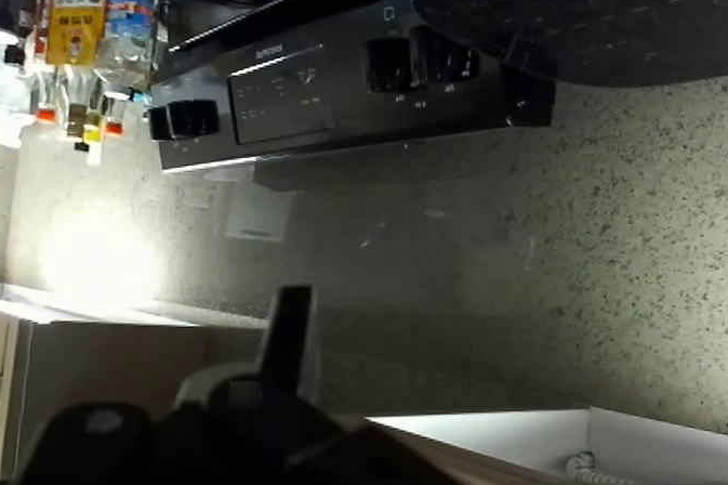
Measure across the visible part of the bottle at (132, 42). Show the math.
Physical size ≈ 7.7 cm
Edges: (101, 39), (154, 44)
Apparent size = √((154 - 101)² + (44 - 39)²) = 53 px
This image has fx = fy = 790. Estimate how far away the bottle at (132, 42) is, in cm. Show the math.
Distance from the camera = focal length · physical size / apparent size = 790 · 7.7 / 53 = 114.8 cm
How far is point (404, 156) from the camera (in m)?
0.970
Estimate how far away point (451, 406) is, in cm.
86.9
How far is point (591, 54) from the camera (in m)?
0.631
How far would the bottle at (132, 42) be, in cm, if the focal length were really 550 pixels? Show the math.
Distance from the camera = focal length · physical size / apparent size = 550 · 7.7 / 53 = 79.9 cm
